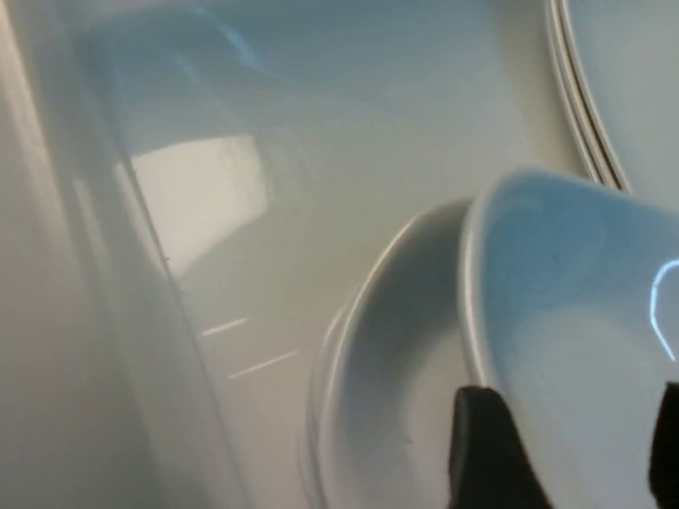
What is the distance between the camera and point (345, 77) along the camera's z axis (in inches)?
12.05

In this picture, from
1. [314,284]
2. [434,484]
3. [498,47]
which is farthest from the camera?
[498,47]

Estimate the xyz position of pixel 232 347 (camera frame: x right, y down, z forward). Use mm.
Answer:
(-41, 36, 246)

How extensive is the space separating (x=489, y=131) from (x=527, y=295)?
0.382 ft

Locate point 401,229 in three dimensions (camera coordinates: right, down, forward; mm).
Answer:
(27, -11, 274)

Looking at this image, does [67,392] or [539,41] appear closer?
[67,392]

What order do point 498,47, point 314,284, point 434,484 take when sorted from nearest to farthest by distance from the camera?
point 434,484
point 314,284
point 498,47

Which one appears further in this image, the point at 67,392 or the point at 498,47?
the point at 498,47

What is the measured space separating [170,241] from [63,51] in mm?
105

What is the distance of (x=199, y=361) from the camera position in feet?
0.796

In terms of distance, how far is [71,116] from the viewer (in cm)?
27.7

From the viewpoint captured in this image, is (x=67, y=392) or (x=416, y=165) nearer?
(x=67, y=392)

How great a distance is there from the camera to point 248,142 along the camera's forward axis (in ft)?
0.932

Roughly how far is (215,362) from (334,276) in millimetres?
59

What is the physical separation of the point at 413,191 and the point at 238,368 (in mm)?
109

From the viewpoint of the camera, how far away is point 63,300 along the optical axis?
0.245 m

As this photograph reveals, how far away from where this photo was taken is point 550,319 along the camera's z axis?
8.41 inches

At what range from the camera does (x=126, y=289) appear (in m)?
0.250

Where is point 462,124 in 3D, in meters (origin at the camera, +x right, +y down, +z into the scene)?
(0.058, -0.062, 0.304)

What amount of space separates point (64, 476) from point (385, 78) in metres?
0.217

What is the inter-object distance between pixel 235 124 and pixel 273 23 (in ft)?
0.200

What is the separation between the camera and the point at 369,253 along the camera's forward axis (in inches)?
10.61

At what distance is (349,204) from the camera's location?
27.8 cm
